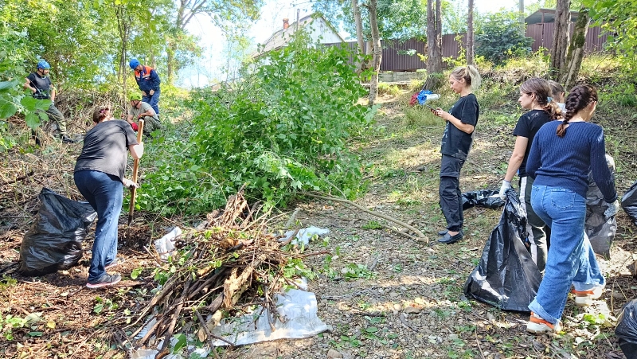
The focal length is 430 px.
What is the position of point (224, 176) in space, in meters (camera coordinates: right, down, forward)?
(-1.13, -0.04, 5.19)

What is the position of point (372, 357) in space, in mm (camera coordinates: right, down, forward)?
(322, 1063, 2568)

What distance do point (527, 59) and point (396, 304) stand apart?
10937mm

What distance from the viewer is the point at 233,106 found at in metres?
5.38

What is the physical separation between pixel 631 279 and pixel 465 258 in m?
1.20

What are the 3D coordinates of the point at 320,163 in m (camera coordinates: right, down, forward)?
(0.03, -0.21, 5.72)

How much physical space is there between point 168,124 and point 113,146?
567 cm

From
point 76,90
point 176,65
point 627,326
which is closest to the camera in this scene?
point 627,326

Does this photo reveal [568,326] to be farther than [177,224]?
No

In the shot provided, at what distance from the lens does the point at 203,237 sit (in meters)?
3.25

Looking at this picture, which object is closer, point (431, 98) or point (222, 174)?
point (431, 98)

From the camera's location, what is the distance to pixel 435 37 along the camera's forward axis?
40.4ft

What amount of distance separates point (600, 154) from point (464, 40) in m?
18.6

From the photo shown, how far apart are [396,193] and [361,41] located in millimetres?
9044

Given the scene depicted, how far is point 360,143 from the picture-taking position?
8422mm

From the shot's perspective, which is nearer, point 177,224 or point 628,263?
point 628,263

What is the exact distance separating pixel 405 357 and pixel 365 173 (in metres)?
4.29

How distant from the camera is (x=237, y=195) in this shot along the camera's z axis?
4070mm

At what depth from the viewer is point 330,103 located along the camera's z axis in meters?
5.93

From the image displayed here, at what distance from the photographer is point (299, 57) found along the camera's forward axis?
636 centimetres

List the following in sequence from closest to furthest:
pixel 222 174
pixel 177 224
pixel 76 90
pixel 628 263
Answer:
pixel 628 263 < pixel 177 224 < pixel 222 174 < pixel 76 90

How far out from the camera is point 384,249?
4.06 metres

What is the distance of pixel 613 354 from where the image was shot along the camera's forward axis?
249cm
